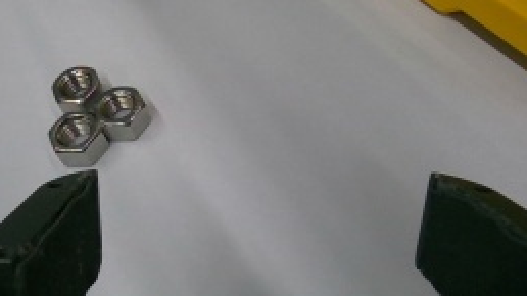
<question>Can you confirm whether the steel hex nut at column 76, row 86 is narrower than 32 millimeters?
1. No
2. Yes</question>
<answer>2</answer>
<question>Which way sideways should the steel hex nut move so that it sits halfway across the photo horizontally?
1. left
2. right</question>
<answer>2</answer>
